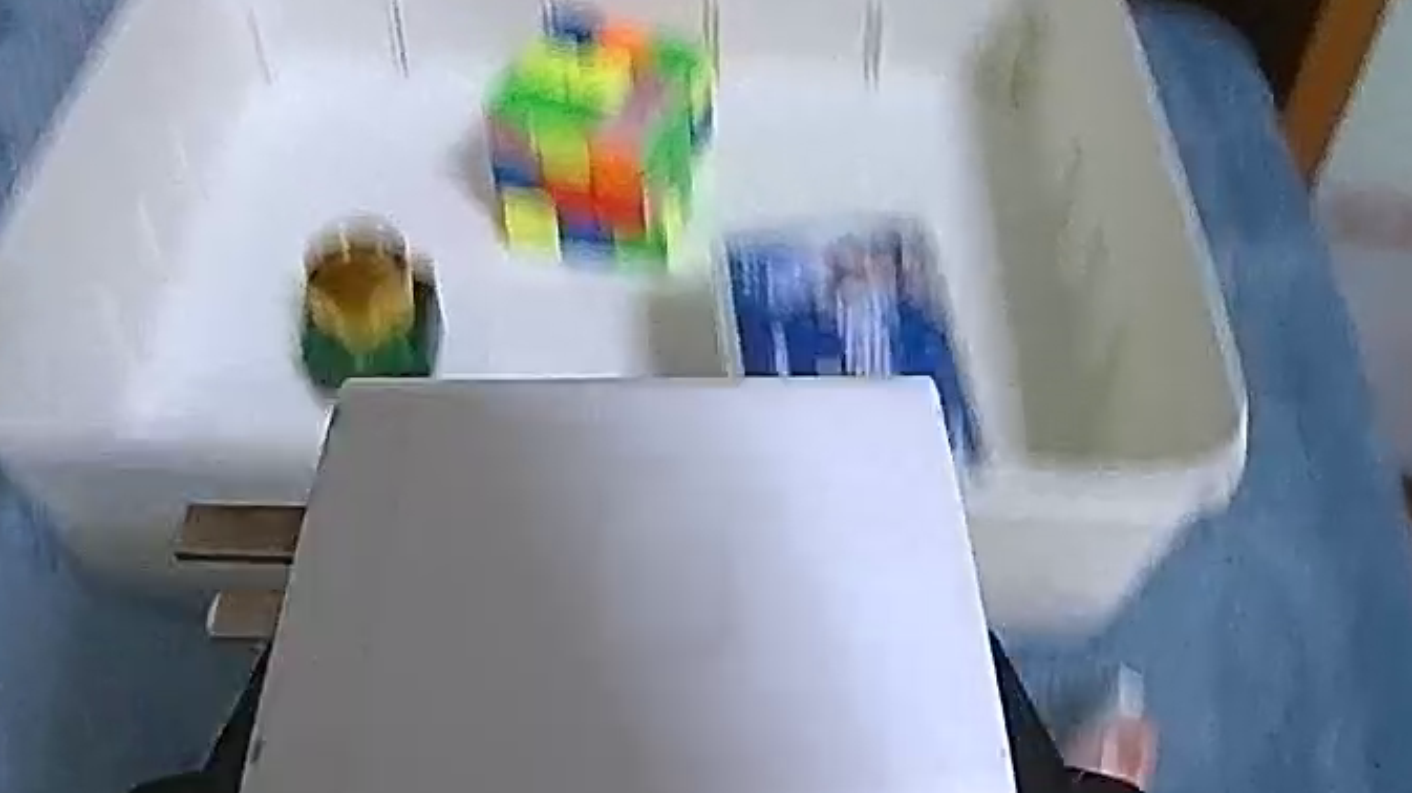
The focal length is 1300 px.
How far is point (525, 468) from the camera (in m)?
0.109
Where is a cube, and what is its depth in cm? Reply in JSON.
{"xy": [605, 158], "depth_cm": 38.0}
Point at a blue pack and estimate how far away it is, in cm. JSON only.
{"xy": [852, 326], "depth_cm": 31.7}
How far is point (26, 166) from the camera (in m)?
0.457
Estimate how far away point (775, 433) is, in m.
0.110
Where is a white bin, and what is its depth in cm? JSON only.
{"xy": [1125, 315], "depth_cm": 34.4}
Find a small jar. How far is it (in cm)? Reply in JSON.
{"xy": [370, 305], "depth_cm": 35.9}
